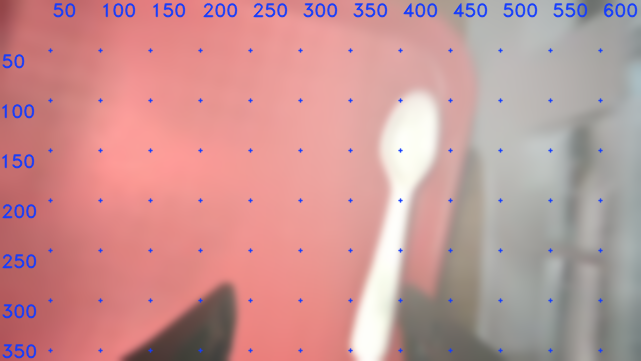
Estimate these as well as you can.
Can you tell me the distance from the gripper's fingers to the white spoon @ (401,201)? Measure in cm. 10.9 centimetres in a straight line.
